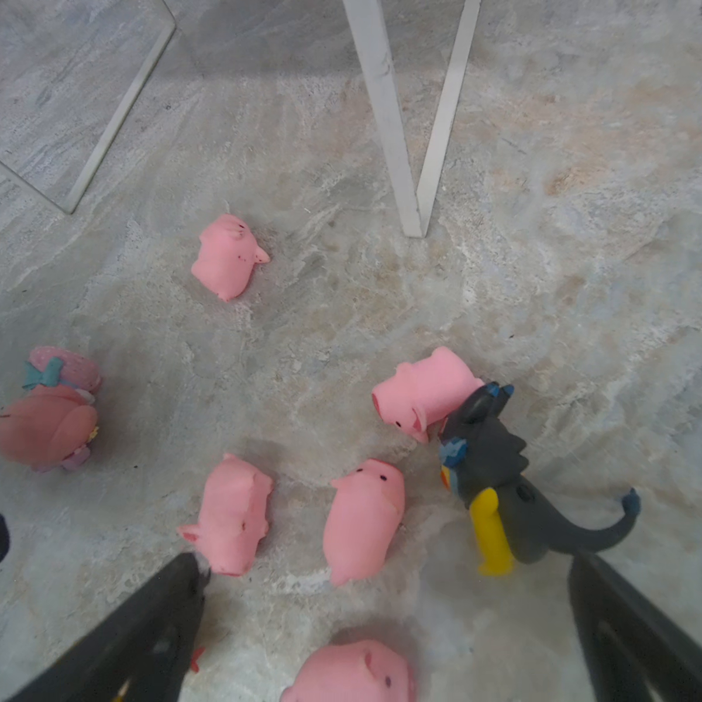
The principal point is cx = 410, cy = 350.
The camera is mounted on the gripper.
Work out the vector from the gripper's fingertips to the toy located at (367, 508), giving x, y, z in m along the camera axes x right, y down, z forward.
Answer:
(-0.011, 0.010, 0.068)
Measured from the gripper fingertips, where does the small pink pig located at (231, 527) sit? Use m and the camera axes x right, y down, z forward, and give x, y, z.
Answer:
(-0.070, 0.021, 0.076)
